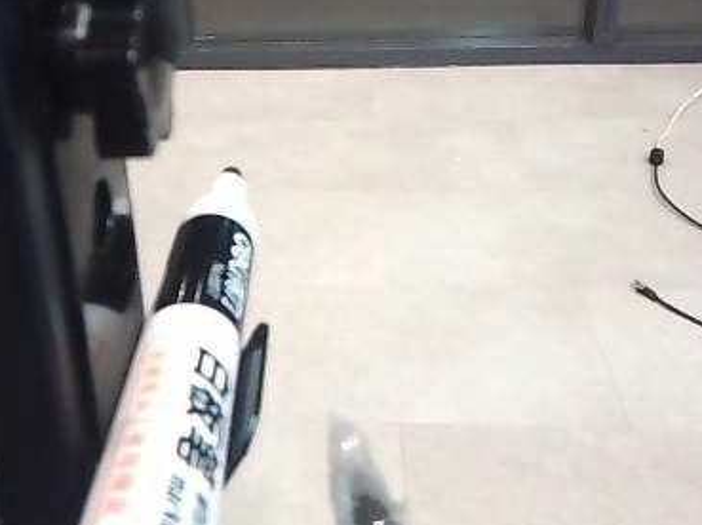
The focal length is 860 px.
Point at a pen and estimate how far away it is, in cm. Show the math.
Pixel: (179, 419)
Endpoints: (127, 376), (257, 419)
Apparent span = √((257 - 127)² + (419 - 376)²) = 137 px
Real span ≈ 1.8 cm
Depth = focal length × real span / apparent span = 860 × 1.8 / 137 = 11.3 cm
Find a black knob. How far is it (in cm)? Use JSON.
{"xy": [111, 50], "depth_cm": 8.6}
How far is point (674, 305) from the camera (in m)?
1.354
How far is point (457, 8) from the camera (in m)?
2.061
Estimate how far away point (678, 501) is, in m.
1.046
